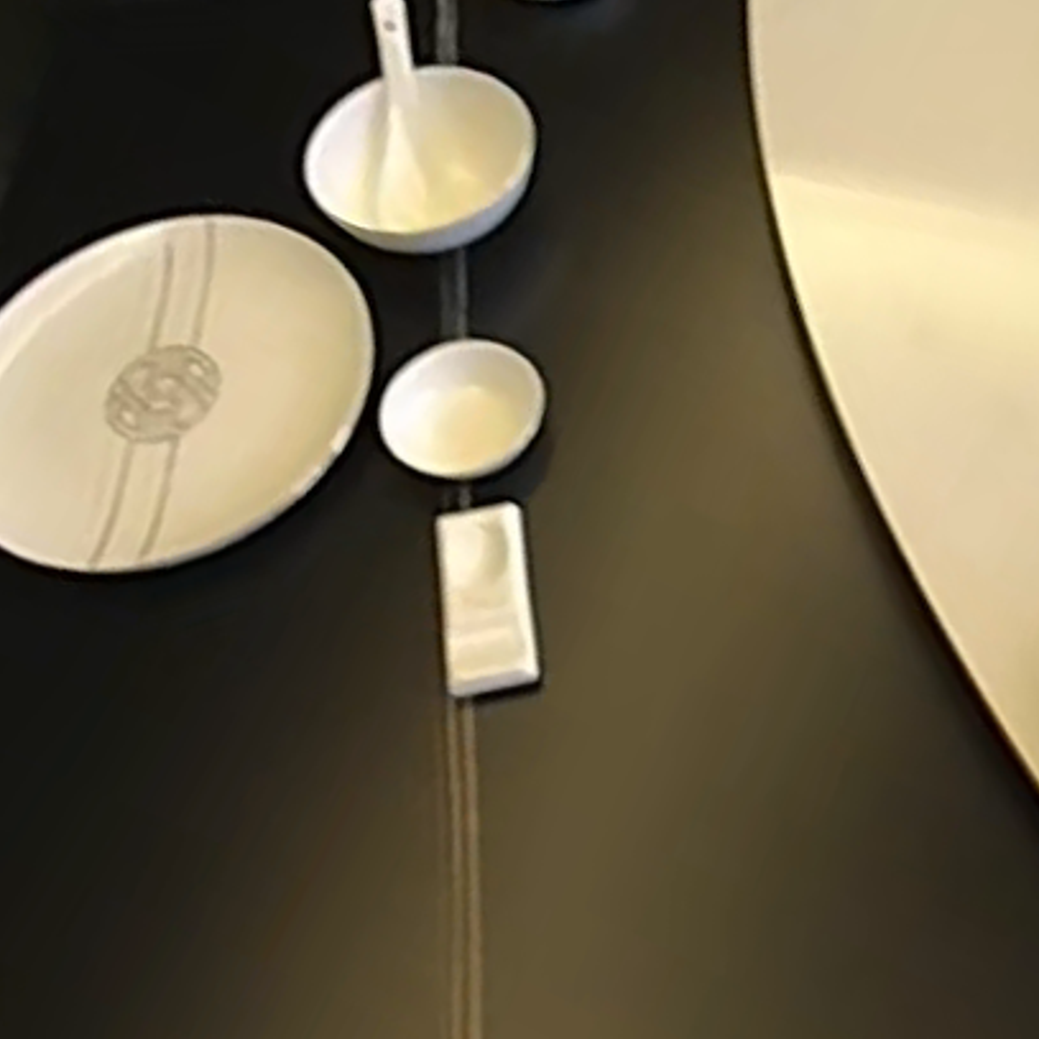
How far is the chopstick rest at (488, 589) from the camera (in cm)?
65.9
